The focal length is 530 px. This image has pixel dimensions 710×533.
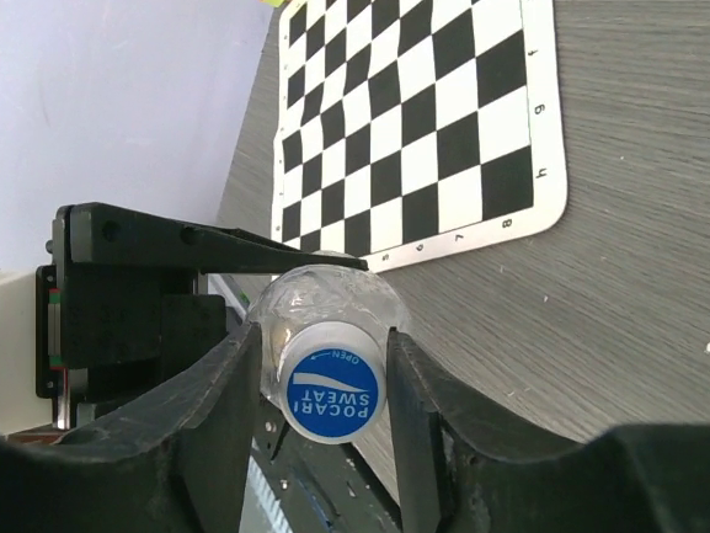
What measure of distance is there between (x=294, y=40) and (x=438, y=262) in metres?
0.349

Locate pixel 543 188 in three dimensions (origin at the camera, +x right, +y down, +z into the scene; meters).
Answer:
(0.102, -0.042, 0.295)

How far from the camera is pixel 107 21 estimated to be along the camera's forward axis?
62.8 cm

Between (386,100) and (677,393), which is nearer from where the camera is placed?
(677,393)

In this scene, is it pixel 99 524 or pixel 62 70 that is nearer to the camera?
pixel 99 524

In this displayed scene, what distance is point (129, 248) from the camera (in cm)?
19.5

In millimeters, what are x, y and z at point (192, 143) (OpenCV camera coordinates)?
(-225, -170, 730)

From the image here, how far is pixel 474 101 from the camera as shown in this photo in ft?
1.138

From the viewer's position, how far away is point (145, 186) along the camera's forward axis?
28.44 inches

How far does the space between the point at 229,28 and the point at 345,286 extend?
62.0cm

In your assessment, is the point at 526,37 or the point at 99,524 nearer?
the point at 99,524

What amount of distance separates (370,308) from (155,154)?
62.2 cm

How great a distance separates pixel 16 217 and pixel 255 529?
19.26 inches

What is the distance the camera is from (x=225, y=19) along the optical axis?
2.258 ft

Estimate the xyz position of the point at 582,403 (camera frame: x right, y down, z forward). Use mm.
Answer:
(111, 67, 262)

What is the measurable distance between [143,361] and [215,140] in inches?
22.57

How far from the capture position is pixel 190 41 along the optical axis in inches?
26.73

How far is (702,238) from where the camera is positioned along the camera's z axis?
230 millimetres

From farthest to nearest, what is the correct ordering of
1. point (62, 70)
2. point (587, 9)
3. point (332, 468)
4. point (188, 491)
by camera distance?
point (62, 70)
point (332, 468)
point (587, 9)
point (188, 491)

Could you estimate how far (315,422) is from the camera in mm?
141

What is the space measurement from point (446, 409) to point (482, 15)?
328 mm

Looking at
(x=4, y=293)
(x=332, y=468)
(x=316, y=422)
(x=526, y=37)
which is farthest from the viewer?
(x=332, y=468)

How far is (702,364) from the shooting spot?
0.222 m
